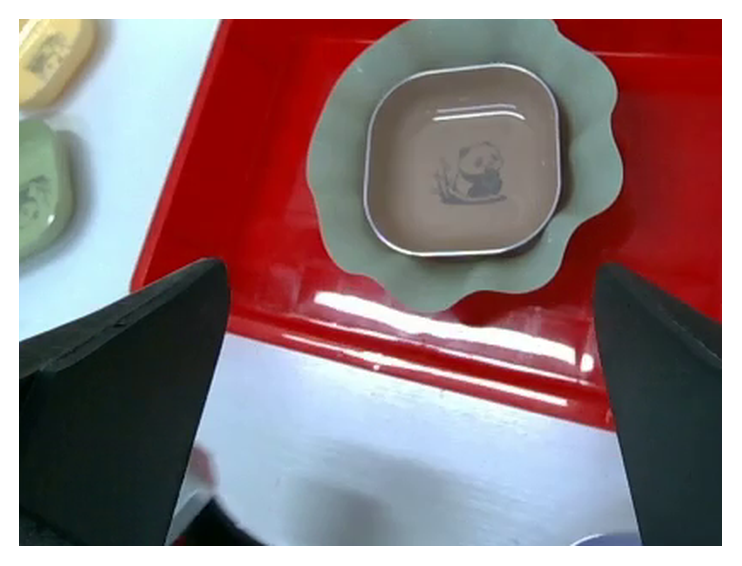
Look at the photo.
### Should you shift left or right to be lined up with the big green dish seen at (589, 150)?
right

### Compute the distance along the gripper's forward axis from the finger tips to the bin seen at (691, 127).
roughly 26.3 centimeters

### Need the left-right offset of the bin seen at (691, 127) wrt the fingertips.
right by 19.0 centimeters

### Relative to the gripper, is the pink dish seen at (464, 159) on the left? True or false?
false

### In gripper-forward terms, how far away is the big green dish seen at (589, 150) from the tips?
roughly 22.6 centimeters

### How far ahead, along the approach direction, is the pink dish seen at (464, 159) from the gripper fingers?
roughly 26.8 centimeters

